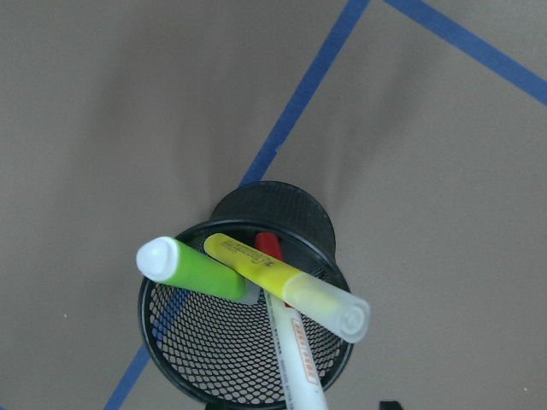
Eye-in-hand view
Who is nearer to the camera, the spot at (126, 66) or the spot at (43, 376)? Answer: the spot at (126, 66)
Who is nearer to the camera, the spot at (348, 184) or the spot at (2, 378)? Answer: the spot at (348, 184)
Guess how far the spot at (411, 168) is from the lens. [cm] Answer: approx. 23.3 centimeters
What is the distance between the camera and the spot at (447, 217)? [cm] Answer: approx. 23.8 centimeters
